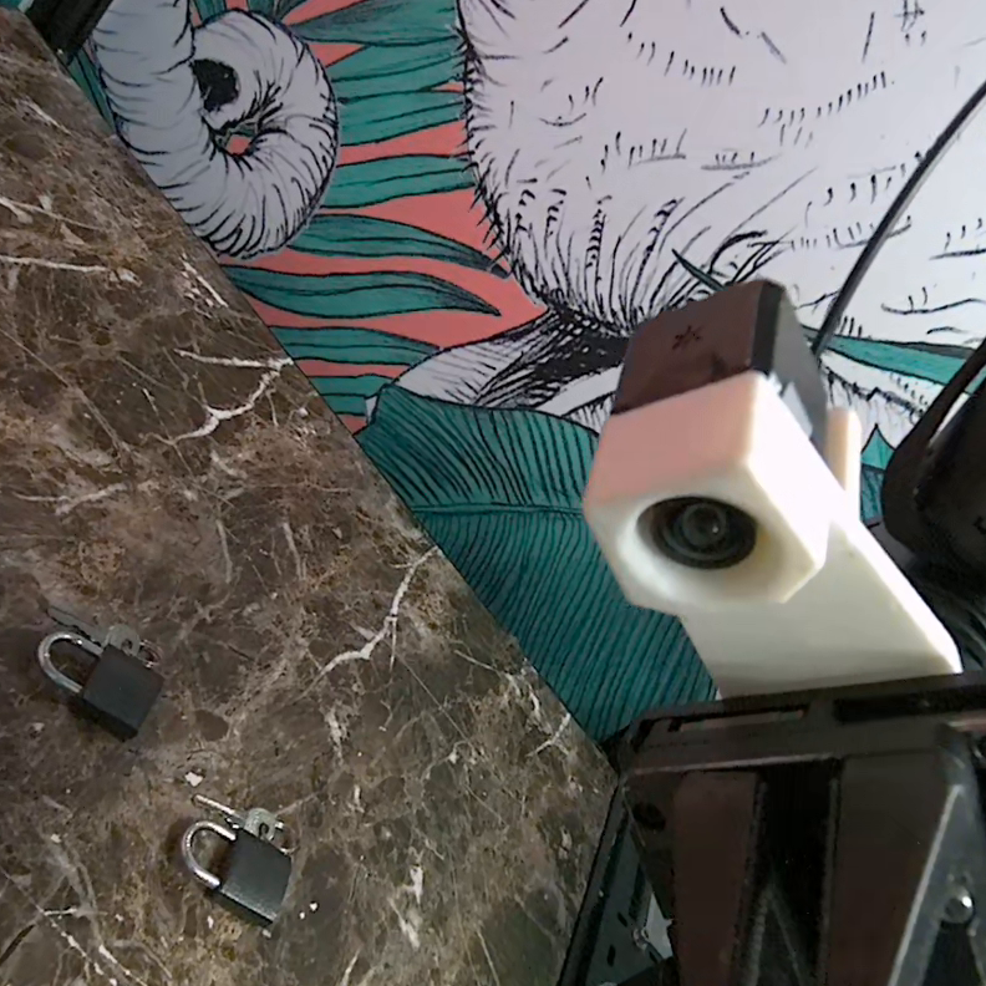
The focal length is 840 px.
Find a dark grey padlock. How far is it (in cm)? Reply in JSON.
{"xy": [115, 696], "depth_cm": 36.1}
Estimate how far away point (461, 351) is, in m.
0.701
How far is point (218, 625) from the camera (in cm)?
44.5
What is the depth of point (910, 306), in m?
0.618
